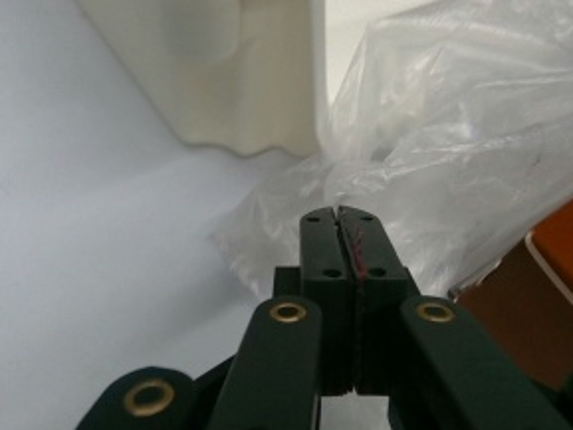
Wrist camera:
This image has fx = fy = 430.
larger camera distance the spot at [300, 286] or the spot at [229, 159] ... the spot at [229, 159]
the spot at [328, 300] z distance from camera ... 0.08 meters
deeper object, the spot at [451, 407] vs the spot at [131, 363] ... the spot at [131, 363]
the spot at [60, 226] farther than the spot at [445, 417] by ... 0.08 meters
